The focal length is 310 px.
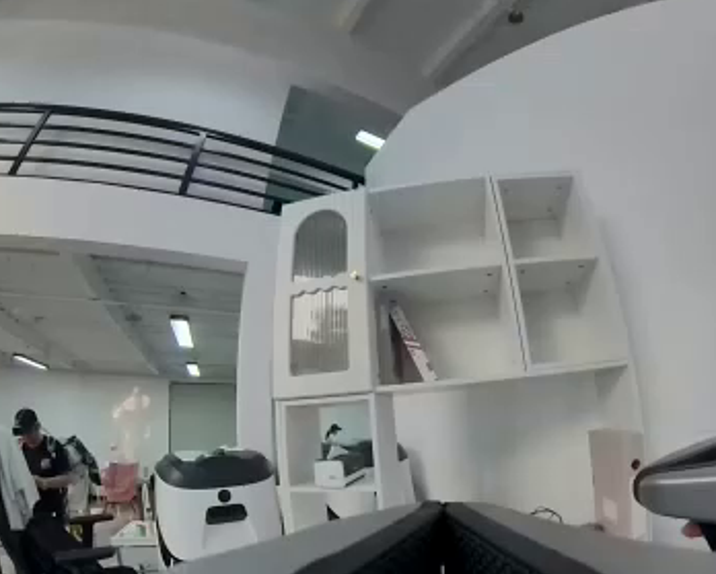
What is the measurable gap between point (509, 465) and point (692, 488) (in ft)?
4.100

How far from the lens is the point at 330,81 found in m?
3.682

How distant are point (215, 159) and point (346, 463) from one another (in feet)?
9.574

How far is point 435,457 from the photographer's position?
58.04 inches

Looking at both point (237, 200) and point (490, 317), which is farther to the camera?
point (237, 200)

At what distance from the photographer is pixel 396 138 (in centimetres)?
276.1

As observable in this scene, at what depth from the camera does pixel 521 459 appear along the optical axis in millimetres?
1007

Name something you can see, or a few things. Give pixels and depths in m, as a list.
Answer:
- tissue pack [346, 468]: 0.739 m

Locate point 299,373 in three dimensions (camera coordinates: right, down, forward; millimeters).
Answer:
(-170, 237, 862)

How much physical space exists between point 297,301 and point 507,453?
104.3 cm

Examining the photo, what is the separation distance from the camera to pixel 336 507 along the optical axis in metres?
1.289

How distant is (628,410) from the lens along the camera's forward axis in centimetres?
57.2

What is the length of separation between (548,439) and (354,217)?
3.508 feet

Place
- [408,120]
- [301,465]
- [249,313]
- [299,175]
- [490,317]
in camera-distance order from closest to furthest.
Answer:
1. [301,465]
2. [490,317]
3. [249,313]
4. [408,120]
5. [299,175]

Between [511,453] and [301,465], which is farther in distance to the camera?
[511,453]

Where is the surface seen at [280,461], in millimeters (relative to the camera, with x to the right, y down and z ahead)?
(-234, 472, 787)

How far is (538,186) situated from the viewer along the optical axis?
913 mm

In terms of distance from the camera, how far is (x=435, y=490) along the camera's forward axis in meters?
1.408
